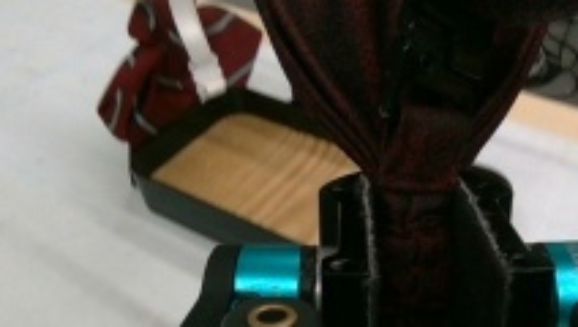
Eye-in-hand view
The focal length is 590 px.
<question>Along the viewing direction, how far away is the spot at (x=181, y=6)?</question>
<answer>31.1 cm</answer>
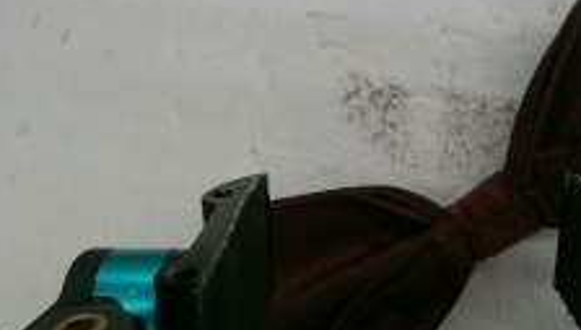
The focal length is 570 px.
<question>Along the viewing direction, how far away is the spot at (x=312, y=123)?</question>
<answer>15.6 cm</answer>
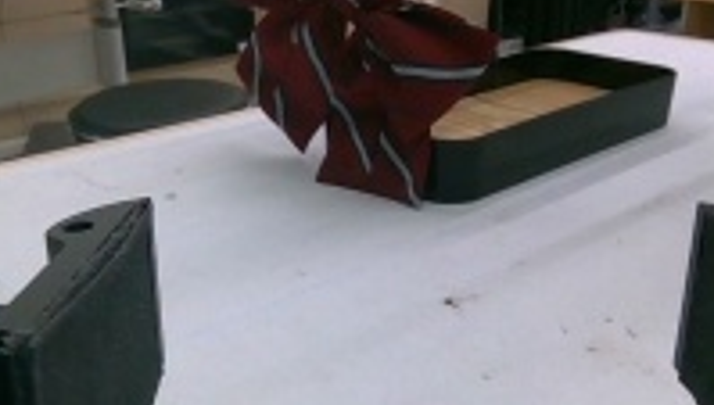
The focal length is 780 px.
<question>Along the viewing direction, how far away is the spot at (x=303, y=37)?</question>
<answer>36.1 cm</answer>
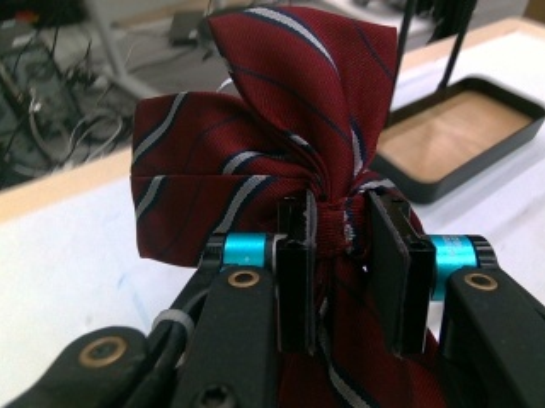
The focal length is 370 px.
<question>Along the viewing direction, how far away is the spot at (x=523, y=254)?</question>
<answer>27.7 cm</answer>
